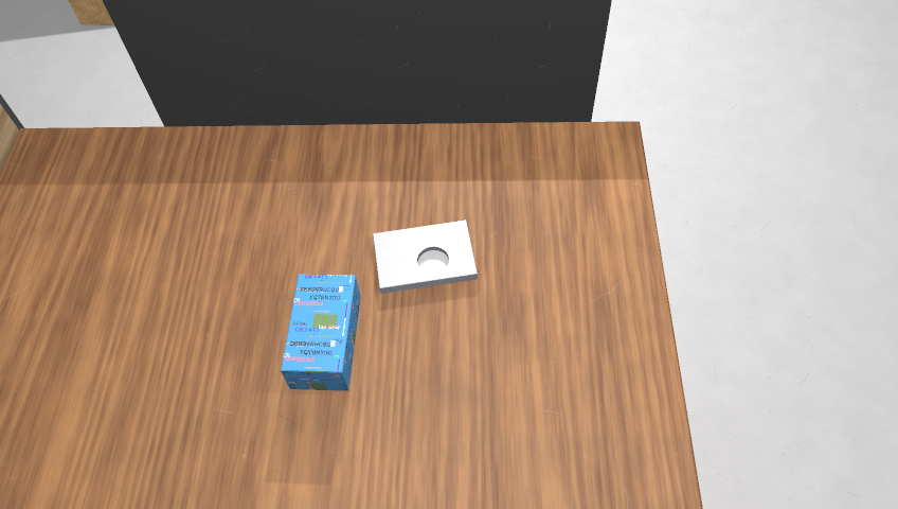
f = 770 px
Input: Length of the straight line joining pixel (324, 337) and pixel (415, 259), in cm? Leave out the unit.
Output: 13.6
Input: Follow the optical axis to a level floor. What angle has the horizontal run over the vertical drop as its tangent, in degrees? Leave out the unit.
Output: 34
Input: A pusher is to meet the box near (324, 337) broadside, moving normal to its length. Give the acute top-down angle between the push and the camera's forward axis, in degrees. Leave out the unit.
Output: 87
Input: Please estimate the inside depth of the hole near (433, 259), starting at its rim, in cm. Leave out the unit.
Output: 0.6
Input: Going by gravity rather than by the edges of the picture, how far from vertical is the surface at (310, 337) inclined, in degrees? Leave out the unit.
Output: 90
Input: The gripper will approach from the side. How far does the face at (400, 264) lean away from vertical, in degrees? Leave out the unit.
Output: 90
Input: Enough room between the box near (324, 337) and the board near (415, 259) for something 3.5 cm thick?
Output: No
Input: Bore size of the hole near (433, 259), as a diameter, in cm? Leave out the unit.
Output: 3.3
